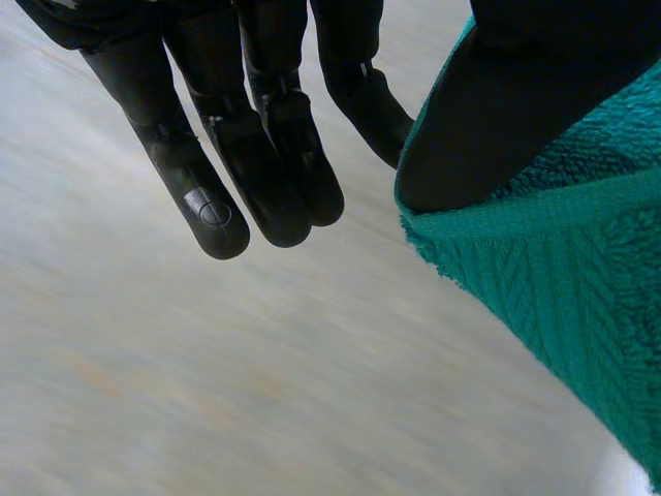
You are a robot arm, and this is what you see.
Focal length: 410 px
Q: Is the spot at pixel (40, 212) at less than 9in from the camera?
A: no
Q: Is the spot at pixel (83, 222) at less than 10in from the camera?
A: no
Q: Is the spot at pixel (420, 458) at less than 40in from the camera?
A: yes
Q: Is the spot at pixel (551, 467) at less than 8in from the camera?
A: no
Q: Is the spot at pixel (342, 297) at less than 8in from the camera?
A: no
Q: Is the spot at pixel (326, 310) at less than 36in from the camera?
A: yes
